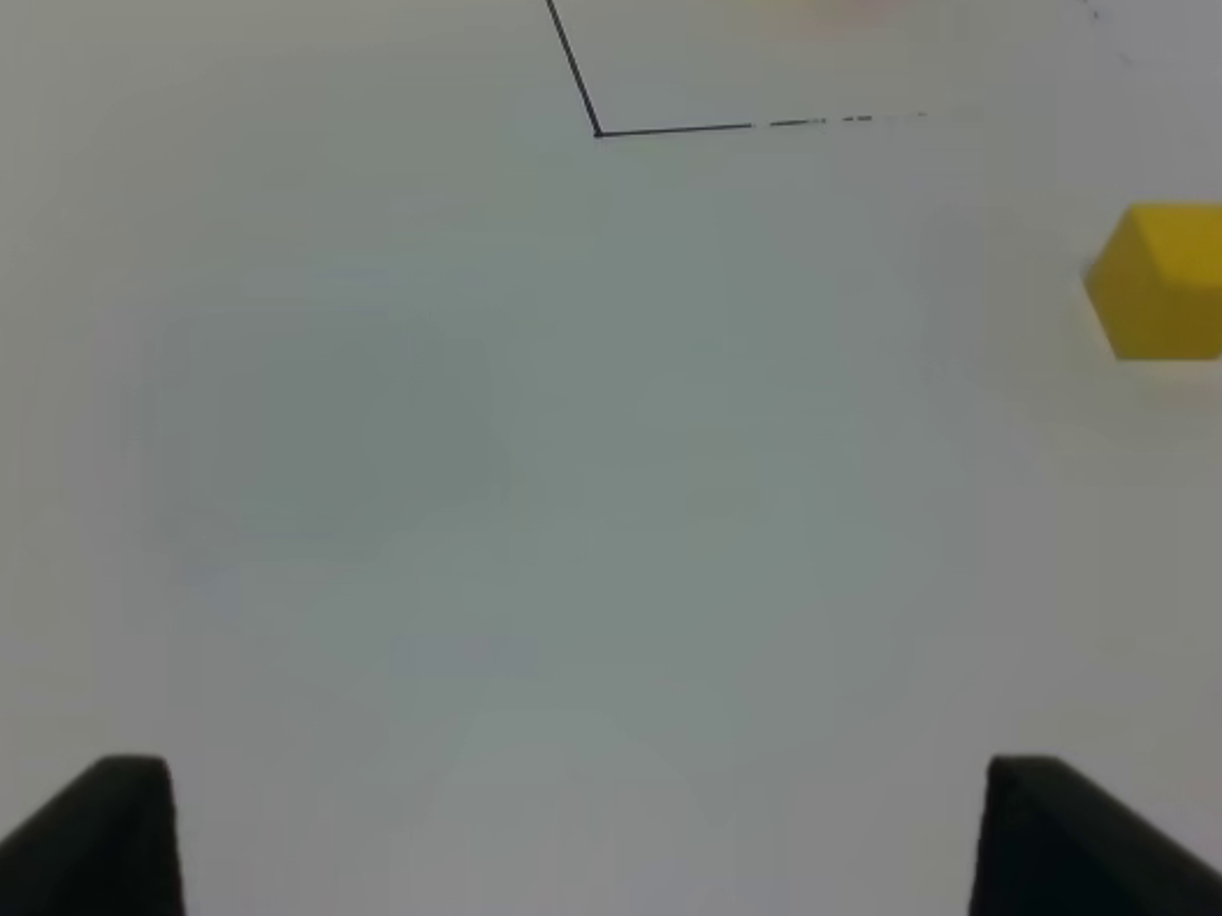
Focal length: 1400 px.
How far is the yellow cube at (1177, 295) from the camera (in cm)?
45.8
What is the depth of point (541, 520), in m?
0.402
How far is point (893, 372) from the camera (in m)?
0.456
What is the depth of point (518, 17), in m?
0.546
